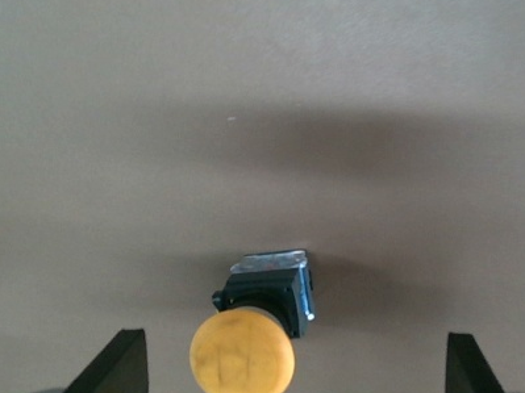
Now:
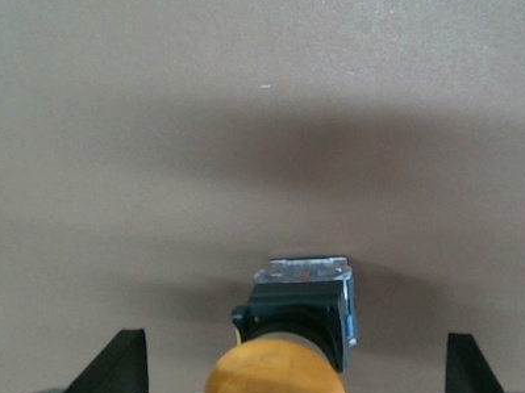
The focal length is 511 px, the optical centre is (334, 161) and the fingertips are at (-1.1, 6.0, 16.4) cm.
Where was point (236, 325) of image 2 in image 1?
[215, 305]
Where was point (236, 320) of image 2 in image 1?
[215, 301]
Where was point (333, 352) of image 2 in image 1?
[289, 322]
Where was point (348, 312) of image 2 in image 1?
[303, 292]
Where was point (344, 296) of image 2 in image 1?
[299, 280]
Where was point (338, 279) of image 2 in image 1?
[295, 267]
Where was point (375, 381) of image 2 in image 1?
[334, 349]
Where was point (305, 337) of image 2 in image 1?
[265, 309]
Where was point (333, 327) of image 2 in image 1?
[289, 303]
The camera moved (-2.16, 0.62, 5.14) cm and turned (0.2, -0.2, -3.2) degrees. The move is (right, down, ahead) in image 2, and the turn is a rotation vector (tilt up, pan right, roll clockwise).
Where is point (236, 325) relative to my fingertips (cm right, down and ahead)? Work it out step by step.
Match in image 1: (215, 305)
Lens distortion: small
With the camera's turn undone = (215, 305) rotated by (-0.2, 0.2, 3.2) degrees = (209, 300)
Parallax in x = 209 - 236 = -27 px
Pixels from centre = 209 - 334 = -125 px
Depth = (focal length * move right - pixels from centre * move ahead) / parallax = (511 * (-2.16) - (-125) * 5.14) / (-27) = (-1103.76 - (-642.5)) / (-27) = -461.26 / (-27) = 17.1 cm
Right of the camera = (x - centre x) * depth / focal length = (236 - 334) * 17.1 / 511 = -3.3 cm
Down from the camera = (y - centre y) * depth / focal length = (325 - 161) * 17.1 / 511 = 5.5 cm
From the fingertips = (right, down, depth) - fingertips = (-3.3, 5.5, 17.1) - (-1.1, 6.0, 16.4) = (-2.2, -0.5, 0.7) cm
If I closed now, would that point be between the fingertips? maybe
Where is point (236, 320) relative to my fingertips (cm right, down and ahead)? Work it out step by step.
Match in image 1: (215, 301)
Lens distortion: small
With the camera's turn undone = (215, 301) rotated by (-0.2, 0.2, 3.2) degrees = (209, 296)
Parallax in x = 209 - 236 = -27 px
Pixels from centre = 209 - 334 = -125 px
Depth = (focal length * move right - pixels from centre * move ahead) / parallax = (511 * (-2.16) - (-125) * 5.14) / (-27) = (-1103.76 - (-642.5)) / (-27) = -461.26 / (-27) = 17.1 cm
Right of the camera = (x - centre x) * depth / focal length = (236 - 334) * 17.1 / 511 = -3.3 cm
Down from the camera = (y - centre y) * depth / focal length = (320 - 161) * 17.1 / 511 = 5.3 cm
From the fingertips = (right, down, depth) - fingertips = (-3.3, 5.3, 17.1) - (-1.1, 6.0, 16.4) = (-2.2, -0.7, 0.7) cm
If I closed now, would that point be between the fingertips? maybe
